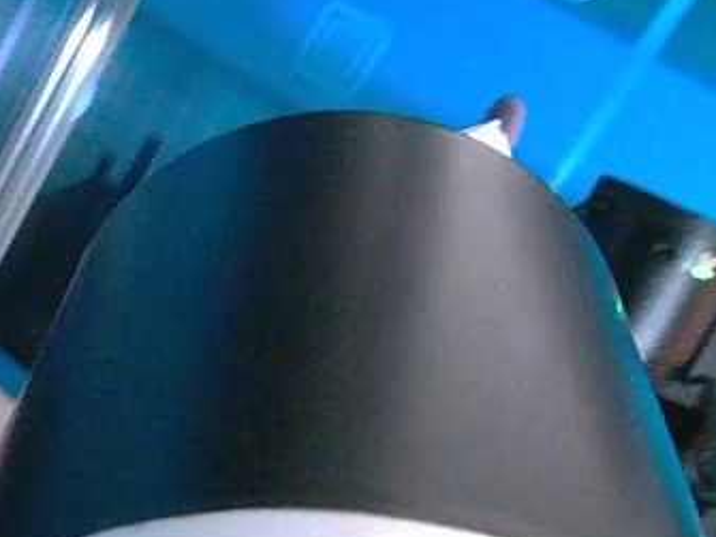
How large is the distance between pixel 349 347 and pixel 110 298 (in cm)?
3.1

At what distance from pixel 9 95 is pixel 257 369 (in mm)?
894

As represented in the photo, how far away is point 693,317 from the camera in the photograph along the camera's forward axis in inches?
10.58

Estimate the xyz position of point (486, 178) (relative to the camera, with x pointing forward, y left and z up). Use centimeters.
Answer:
(10.2, -1.5, 1.1)

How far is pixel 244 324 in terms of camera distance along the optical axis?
0.255 feet

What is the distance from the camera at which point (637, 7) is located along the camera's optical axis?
733 mm

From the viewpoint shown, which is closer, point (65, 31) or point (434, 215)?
point (434, 215)

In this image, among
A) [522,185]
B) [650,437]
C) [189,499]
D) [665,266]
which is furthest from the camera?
[665,266]

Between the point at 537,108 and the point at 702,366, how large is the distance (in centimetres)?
50.2

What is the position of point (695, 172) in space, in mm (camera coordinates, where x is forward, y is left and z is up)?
(711, -278, 78)

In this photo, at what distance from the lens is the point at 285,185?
95 mm

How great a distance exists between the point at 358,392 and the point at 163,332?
0.02 meters

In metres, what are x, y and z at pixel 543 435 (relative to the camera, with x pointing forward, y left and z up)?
(0.073, -0.016, -0.015)

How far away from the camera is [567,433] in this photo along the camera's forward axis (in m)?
0.07

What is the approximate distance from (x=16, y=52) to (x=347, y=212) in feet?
2.83

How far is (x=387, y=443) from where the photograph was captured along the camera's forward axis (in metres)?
0.07

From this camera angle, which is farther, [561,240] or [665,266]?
[665,266]

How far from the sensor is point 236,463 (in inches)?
2.56

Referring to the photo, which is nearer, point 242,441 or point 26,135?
point 242,441

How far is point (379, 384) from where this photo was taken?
0.234 feet

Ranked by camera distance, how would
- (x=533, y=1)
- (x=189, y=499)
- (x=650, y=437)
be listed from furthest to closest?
1. (x=533, y=1)
2. (x=650, y=437)
3. (x=189, y=499)

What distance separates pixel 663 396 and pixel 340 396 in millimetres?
243

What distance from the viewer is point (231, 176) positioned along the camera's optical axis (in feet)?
0.33
